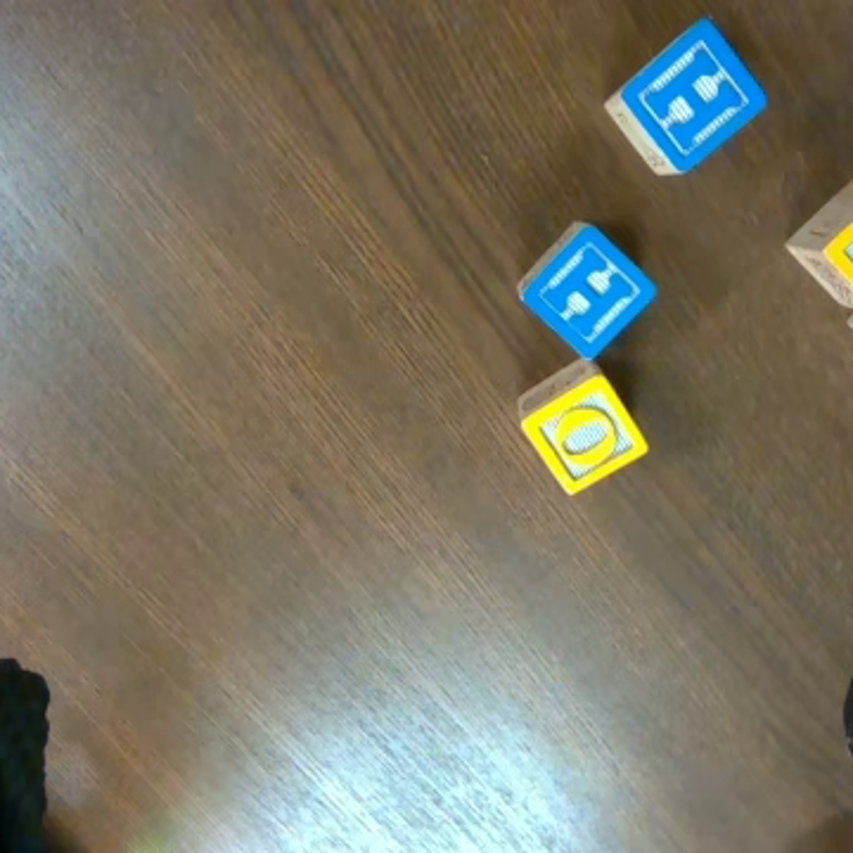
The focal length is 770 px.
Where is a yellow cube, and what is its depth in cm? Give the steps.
Pixel: (576, 422)
Endpoints: (538, 453), (620, 401)
Span in the image = sqrt((620 - 538)^2 + (453 - 401)^2) = 97 px
Actual span: about 3.1 cm
Depth = focal length * actual span / span in the image = 770 * 3.1 / 97 = 24.6 cm
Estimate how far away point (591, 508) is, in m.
0.285
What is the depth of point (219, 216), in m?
0.267
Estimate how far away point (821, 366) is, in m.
0.265
